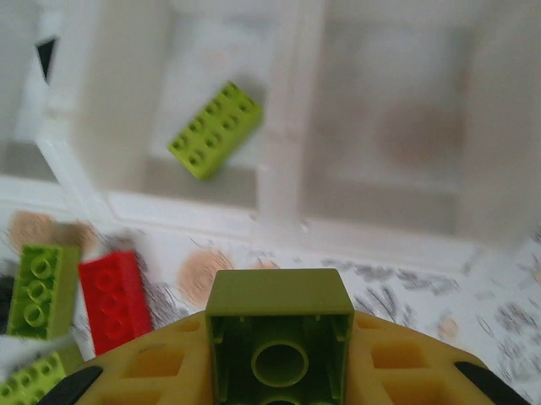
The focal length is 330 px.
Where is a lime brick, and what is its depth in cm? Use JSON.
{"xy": [215, 130], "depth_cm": 22.0}
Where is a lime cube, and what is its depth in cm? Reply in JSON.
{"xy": [281, 338], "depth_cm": 7.1}
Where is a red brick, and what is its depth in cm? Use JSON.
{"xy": [115, 299], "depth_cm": 22.2}
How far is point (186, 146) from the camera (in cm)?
22.0
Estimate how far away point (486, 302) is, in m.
0.206
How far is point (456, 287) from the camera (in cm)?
21.0
